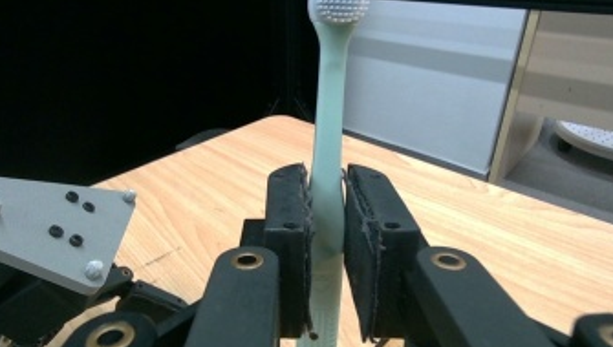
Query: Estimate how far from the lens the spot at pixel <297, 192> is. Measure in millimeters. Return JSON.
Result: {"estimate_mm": 92}
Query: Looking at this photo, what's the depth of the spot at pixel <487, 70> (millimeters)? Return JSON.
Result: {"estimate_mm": 1354}
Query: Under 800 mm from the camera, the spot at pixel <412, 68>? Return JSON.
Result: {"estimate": false}
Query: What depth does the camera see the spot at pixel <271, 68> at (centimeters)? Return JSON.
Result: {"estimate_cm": 165.4}
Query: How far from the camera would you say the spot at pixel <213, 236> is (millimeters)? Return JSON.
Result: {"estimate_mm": 327}
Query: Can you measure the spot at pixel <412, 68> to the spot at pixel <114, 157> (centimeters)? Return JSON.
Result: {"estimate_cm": 113.1}
